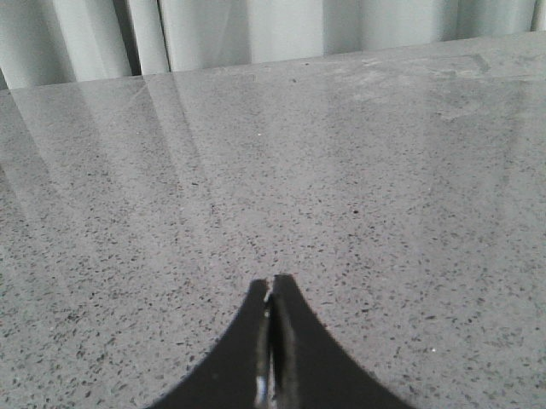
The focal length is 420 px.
Input: How far back from the lens is the spot at (x=479, y=229), in cm? Digits only.
Output: 23.6
Input: Which lies at the greater depth: the spot at (x=241, y=214) or the spot at (x=230, y=385)?
Output: spot at (x=241, y=214)
Input: dist the spot at (x=241, y=214) to the spot at (x=392, y=374), in cm? Digits only.
Output: 14.1
Input: If I'm looking through this camera, how far away is the spot at (x=392, y=374), in cm? Digits only.
Output: 16.6
Input: I'm trying to tell which is farther from the camera, the spot at (x=200, y=144) or the spot at (x=400, y=358).
Output: spot at (x=200, y=144)
Input: How far does the spot at (x=502, y=388) lie from the point of view of this shot, in cm? Digits only.
Output: 15.5
